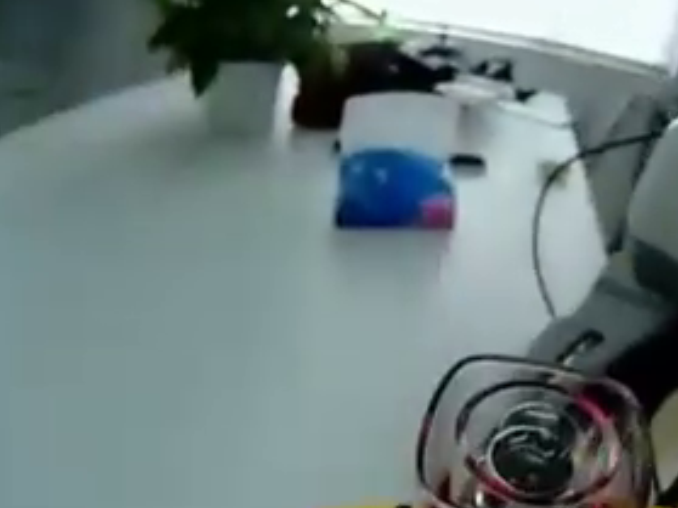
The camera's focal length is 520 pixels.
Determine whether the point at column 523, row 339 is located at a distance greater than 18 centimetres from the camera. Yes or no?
yes
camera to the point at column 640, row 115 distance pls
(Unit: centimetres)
165.0 centimetres
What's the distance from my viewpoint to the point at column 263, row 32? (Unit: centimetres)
73.8 centimetres
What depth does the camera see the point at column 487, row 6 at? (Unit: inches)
74.8 inches
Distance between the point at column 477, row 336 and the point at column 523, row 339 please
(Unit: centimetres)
3.8 centimetres
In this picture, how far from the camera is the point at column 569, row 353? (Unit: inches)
5.7 inches
